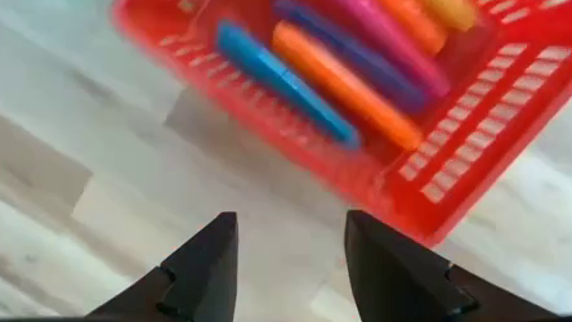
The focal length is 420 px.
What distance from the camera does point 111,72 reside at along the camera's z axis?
0.21m

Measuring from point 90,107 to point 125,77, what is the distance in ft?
0.08

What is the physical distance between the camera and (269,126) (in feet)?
0.53

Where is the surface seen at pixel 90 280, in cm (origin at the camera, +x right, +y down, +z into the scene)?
(-11.1, 6.8, 23.1)

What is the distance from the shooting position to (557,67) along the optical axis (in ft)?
0.52

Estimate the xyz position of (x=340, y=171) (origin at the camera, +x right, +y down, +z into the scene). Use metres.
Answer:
(0.021, 0.004, 0.169)

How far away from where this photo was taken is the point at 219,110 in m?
0.21

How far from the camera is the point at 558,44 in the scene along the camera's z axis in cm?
16.5

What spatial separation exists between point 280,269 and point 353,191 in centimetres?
8.6

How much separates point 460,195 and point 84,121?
0.595ft

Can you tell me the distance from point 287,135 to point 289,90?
1.54 inches

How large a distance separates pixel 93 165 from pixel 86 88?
1.61 inches

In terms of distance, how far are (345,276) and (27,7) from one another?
0.22m

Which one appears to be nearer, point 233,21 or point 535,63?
point 535,63

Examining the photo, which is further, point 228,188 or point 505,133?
point 228,188

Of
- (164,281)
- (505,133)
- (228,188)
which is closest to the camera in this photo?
(164,281)

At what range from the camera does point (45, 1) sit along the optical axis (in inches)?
7.78

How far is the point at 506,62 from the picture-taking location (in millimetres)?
186

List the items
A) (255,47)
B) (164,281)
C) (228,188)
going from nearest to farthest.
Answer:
(164,281), (255,47), (228,188)

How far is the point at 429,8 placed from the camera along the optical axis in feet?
0.63

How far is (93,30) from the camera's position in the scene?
0.659 ft

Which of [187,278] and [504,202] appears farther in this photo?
[504,202]

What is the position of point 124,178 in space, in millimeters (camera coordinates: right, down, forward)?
(-87, 9, 218)
